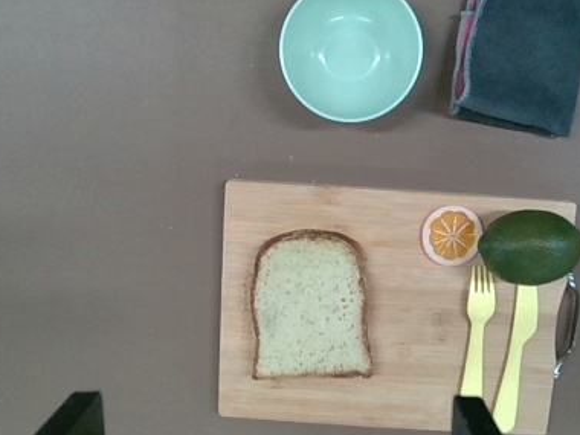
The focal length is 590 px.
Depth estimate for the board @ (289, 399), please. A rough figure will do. 59 cm
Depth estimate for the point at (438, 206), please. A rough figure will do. 54 cm
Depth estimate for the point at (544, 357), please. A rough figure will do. 57 cm
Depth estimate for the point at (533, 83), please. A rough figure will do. 51 cm
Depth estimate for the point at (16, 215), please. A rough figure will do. 59 cm
